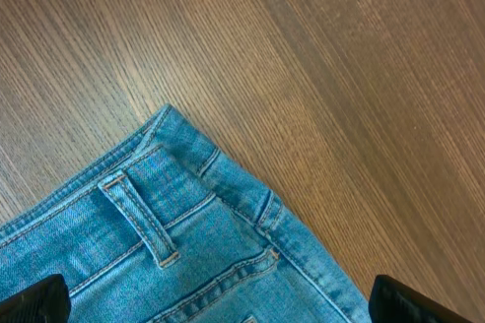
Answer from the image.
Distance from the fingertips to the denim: 0.105 m.
